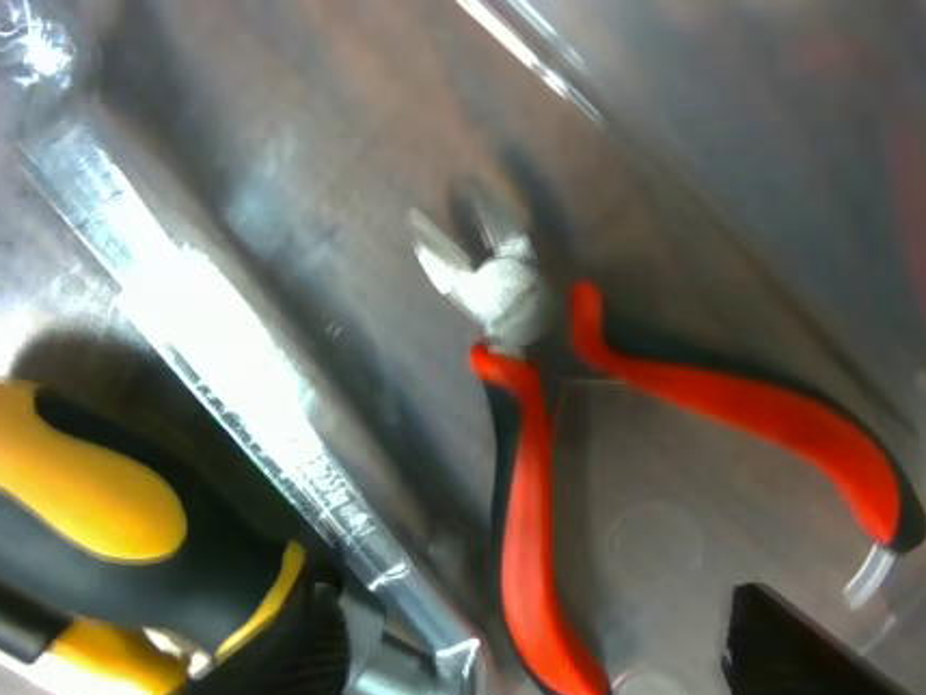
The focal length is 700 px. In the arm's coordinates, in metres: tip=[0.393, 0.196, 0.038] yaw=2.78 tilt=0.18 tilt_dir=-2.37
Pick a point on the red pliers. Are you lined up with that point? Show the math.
Red pliers: pixel (493, 288)
Where the gripper would land: (517, 515)
Error right in the image ≈ -0.004 m
Error up in the image ≈ 0.042 m
Image right, in the arm's axes = (cos(yaw), sin(yaw)) = (cos(2.78), sin(2.78)) = (-0.935, 0.354)
Image up, in the arm's axes = (-sin(yaw), cos(yaw)) = (-0.354, -0.935)
Move = error right × image right + error up × image up = -0.004 × (-0.935, 0.354) + 0.042 × (-0.354, -0.935) = (-0.011, -0.041) m
New position = tip + move = (0.393, 0.196) + (-0.011, -0.041) = (0.382, 0.155) m
Length of the move = √((-0.011)² + (-0.041)²) = 0.042 m
Lined up (within 0.02 m)? 0.042 ≥ 0.02, so no
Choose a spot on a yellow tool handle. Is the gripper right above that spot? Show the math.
Yellow tool handle: pixel (67, 506)
Where the gripper would land: (517, 515)
Error right in the image ≈ -0.072 m
Error up in the image ≈ 0.011 m
Image right, in the arm's axes = (cos(yaw), sin(yaw)) = (cos(2.78), sin(2.78)) = (-0.935, 0.354)
Image up, in the arm's axes = (-sin(yaw), cos(yaw)) = (-0.354, -0.935)
Move = error right × image right + error up × image up = -0.072 × (-0.935, 0.354) + 0.011 × (-0.354, -0.935) = (0.063, -0.036) m
New position = tip + move = (0.393, 0.196) + (0.063, -0.036) = (0.456, 0.160) m
Length of the move = √(0.063² + (-0.036)²) = 0.073 m
Lined up (within 0.02 m)? 0.073 ≥ 0.02, so no
